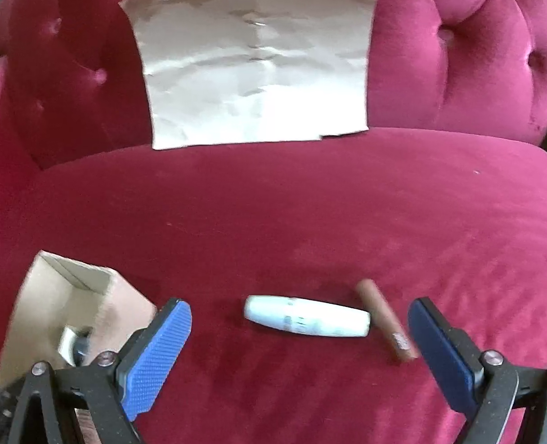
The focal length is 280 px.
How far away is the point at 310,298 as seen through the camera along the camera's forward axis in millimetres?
219

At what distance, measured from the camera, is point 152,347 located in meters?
0.080

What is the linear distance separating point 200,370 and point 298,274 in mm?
117

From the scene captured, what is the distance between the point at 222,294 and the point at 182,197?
13.5 cm

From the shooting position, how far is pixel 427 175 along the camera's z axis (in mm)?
282

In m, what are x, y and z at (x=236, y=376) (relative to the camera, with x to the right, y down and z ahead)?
(-0.031, 0.118, 0.189)

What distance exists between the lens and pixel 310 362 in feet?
0.620

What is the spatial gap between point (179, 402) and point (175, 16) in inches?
15.96

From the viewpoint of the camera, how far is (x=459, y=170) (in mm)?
280

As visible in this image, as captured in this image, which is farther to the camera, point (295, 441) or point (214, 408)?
point (214, 408)

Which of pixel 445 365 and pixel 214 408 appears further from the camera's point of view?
pixel 214 408

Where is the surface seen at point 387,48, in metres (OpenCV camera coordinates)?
(0.141, -0.227, 0.286)

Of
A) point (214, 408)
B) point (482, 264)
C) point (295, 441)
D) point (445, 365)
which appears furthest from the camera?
point (482, 264)

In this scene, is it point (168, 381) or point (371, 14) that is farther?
point (371, 14)

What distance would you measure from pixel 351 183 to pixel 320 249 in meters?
0.089

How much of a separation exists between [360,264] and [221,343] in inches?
5.34

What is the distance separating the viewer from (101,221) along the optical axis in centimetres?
30.7

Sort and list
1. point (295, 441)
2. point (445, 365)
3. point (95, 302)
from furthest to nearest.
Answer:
point (95, 302), point (295, 441), point (445, 365)

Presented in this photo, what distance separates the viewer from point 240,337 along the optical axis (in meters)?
0.208

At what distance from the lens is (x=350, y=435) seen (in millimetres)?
150

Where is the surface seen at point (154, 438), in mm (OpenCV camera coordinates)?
(-103, 174, 158)

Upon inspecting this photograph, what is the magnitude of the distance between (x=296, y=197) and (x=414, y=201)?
12.5 centimetres

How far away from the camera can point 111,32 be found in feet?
0.968
